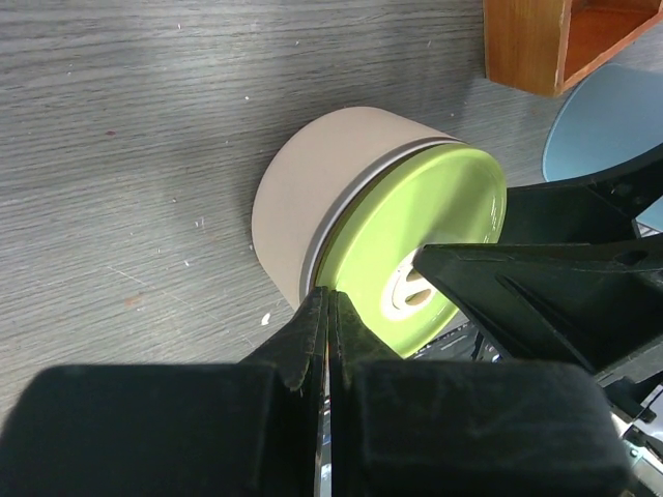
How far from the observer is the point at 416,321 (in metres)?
0.21

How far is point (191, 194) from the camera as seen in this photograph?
18.7cm

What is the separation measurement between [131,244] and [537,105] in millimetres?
287

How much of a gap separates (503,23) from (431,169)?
12.6 centimetres

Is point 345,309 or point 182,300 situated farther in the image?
point 182,300

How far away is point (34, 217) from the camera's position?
15.6 cm

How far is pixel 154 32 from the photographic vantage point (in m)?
0.15

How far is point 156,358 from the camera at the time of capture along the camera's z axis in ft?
0.74

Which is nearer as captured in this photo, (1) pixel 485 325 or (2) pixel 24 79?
(2) pixel 24 79

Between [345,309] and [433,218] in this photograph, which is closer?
[345,309]

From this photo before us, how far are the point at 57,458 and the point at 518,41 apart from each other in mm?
259

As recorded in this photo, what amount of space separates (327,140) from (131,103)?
8.0cm

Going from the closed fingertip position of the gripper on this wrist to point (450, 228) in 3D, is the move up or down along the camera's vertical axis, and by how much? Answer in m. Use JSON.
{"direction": "up", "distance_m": 0.027}

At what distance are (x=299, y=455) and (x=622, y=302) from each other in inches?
5.39

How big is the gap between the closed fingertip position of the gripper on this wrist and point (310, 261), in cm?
1.5

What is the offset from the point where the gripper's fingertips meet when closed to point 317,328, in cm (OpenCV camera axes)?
(-0.1, 0.3, -4.6)

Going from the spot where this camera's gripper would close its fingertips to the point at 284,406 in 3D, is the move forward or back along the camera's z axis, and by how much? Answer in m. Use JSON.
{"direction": "back", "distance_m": 0.106}

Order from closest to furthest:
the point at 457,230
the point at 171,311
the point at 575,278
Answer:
the point at 575,278 < the point at 457,230 < the point at 171,311

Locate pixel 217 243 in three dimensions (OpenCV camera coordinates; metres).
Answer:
(-0.059, -0.003, 0.208)

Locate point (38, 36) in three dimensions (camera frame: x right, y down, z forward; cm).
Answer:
(-9.5, -6.9, 13.1)

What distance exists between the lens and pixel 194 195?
187 mm

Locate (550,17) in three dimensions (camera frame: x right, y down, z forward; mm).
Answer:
(106, -114, 196)

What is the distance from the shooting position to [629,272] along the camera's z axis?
0.13 m

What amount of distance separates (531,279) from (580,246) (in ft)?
0.07

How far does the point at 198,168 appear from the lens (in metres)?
0.18

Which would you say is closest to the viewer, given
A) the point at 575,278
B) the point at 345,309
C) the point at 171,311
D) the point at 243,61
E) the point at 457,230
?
the point at 345,309

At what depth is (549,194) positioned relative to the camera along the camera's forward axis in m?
0.21
